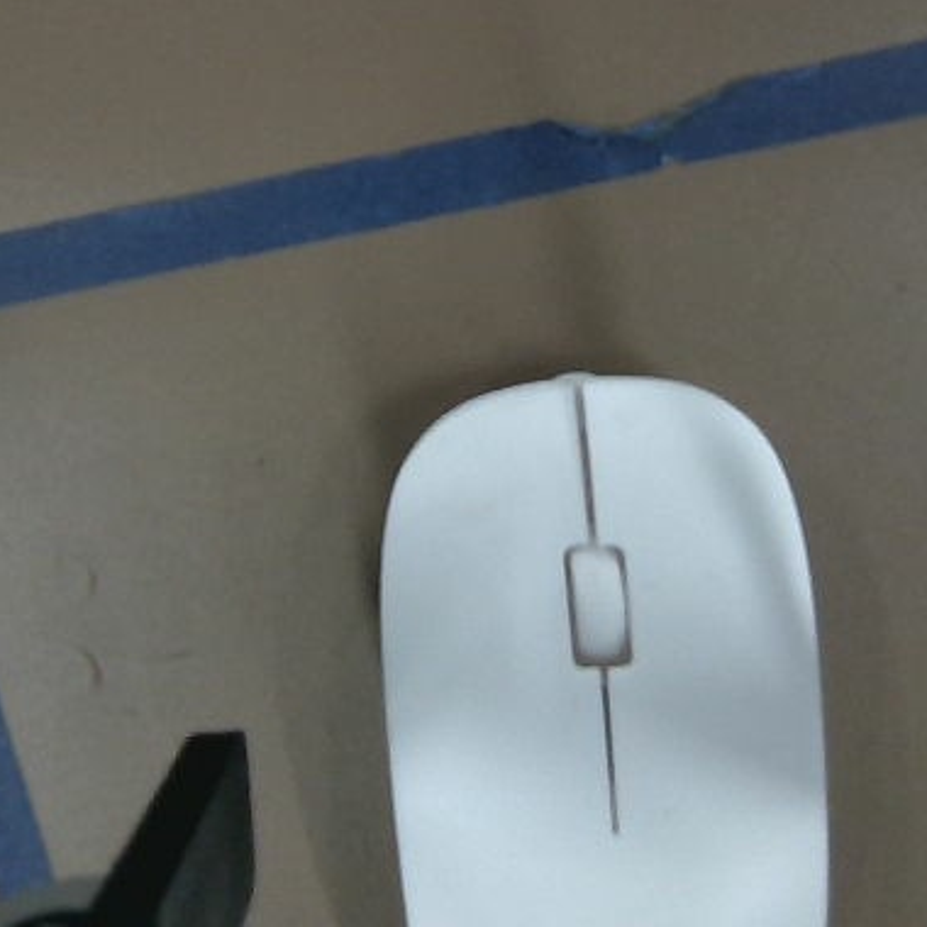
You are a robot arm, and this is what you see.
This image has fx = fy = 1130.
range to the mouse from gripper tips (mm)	21
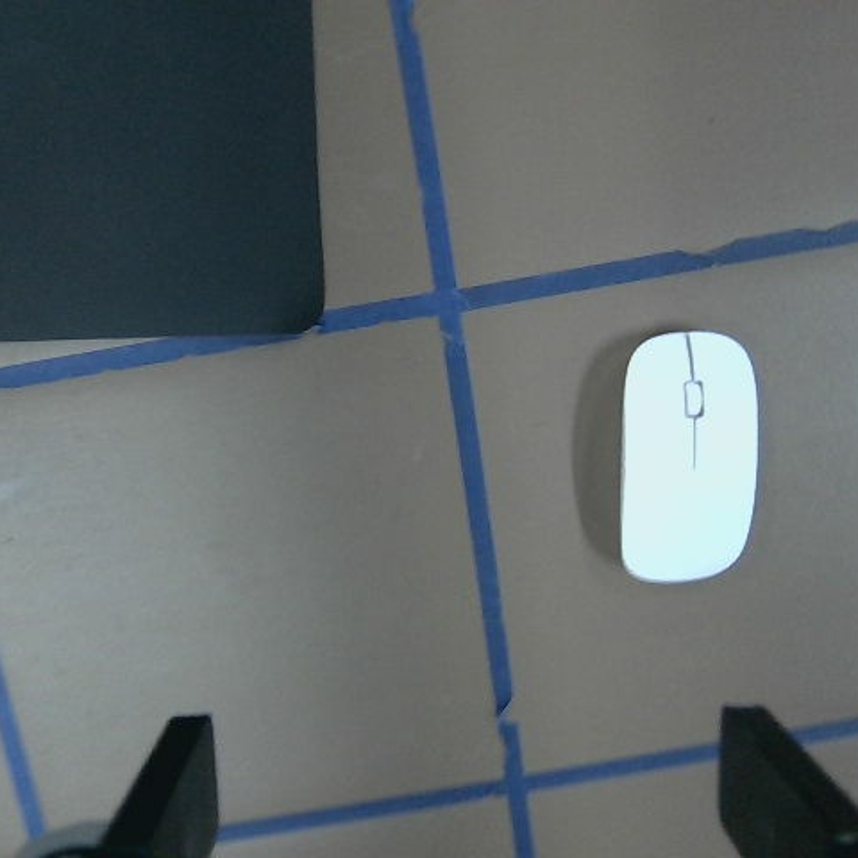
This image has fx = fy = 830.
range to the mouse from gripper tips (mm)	230
